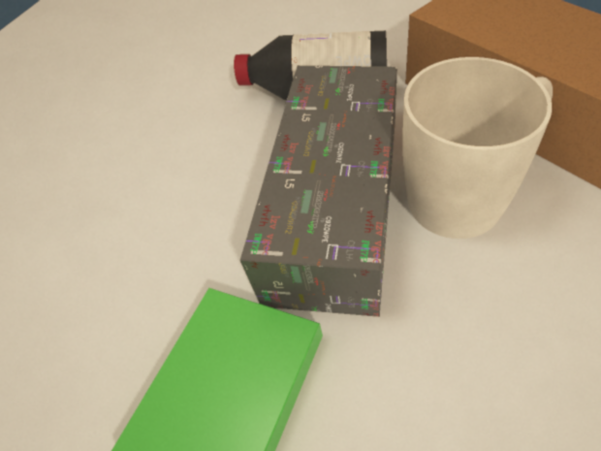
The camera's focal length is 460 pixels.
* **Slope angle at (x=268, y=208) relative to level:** 0 deg
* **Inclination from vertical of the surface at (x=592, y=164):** 0 deg
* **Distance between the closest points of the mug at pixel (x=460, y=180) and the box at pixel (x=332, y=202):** 0.9 centimeters
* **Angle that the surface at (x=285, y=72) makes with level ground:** 63 deg
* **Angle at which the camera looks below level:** 52 deg
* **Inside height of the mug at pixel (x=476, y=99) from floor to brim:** 9.5 centimeters
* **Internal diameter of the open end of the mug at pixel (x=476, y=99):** 8.8 centimeters
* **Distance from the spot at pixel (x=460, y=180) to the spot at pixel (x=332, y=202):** 8.5 centimeters
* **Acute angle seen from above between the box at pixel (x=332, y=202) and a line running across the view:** 80 deg
